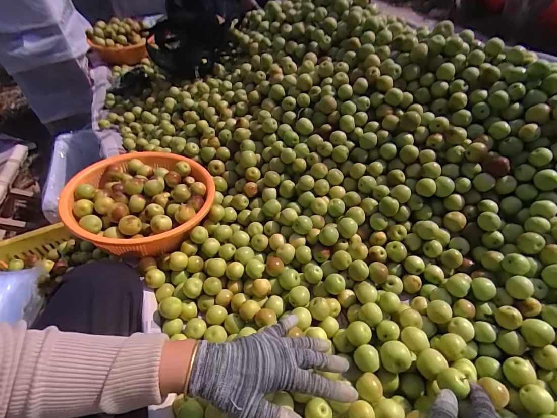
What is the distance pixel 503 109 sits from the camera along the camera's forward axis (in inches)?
22.44

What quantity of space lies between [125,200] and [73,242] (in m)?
0.39

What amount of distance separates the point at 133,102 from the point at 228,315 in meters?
0.93

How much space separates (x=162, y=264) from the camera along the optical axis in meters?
0.55

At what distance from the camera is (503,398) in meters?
0.38

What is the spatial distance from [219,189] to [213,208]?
0.253ft

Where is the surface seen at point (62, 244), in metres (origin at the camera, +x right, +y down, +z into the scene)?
(-0.604, 0.098, 0.860)

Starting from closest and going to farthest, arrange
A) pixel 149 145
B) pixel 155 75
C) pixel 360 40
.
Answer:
pixel 360 40 → pixel 149 145 → pixel 155 75

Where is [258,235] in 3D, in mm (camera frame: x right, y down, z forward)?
(-37, 49, 572)

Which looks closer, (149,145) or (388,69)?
(388,69)

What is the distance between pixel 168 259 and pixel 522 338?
1.843 ft

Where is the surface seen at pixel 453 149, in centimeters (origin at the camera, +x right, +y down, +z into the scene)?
(32.9, -11.2, 57.7)

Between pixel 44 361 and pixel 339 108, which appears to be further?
pixel 339 108

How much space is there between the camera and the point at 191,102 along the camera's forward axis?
0.87m

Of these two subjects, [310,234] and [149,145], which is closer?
[310,234]

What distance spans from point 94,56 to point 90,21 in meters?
0.94

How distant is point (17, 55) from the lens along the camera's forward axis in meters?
1.55

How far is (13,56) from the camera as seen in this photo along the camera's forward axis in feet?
5.11

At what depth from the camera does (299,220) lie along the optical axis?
559 millimetres

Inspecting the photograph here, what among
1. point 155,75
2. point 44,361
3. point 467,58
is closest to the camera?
point 44,361

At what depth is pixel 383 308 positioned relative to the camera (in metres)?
0.48

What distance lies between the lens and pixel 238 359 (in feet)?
1.07

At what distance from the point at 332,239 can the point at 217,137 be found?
0.37 meters
